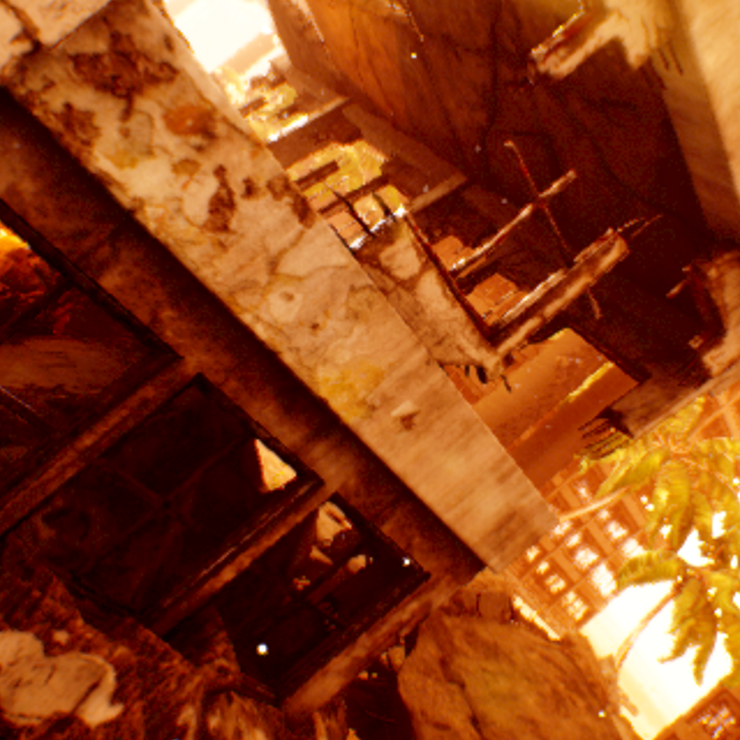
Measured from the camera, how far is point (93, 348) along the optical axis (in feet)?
25.0

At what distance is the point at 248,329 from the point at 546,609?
5177cm

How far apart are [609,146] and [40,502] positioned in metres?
5.31

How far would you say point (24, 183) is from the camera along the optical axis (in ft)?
11.1

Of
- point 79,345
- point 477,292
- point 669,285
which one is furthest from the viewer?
point 477,292

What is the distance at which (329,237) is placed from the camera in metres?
3.91

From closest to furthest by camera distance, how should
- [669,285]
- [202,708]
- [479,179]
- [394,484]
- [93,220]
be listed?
[93,220] < [202,708] < [394,484] < [669,285] < [479,179]

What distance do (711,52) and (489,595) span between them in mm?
10794

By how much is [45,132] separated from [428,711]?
6.58 m

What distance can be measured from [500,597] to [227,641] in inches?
364

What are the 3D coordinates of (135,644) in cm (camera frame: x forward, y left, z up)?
(464, 138, -162)

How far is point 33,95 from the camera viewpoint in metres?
3.09

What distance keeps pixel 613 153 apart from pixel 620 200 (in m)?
0.50

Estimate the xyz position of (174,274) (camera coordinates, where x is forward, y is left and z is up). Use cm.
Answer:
(384, 98, 50)

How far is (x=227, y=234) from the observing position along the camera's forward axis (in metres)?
3.70

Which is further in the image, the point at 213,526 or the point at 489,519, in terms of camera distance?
the point at 213,526

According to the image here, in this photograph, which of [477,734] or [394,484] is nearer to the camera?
[394,484]

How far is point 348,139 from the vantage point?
44.2 feet

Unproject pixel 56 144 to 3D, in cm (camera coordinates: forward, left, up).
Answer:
(334, 137, 101)

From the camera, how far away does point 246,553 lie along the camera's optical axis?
16.5 ft

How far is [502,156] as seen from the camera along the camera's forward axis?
8837 millimetres

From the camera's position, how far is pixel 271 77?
17.6 metres

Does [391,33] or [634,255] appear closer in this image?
[634,255]
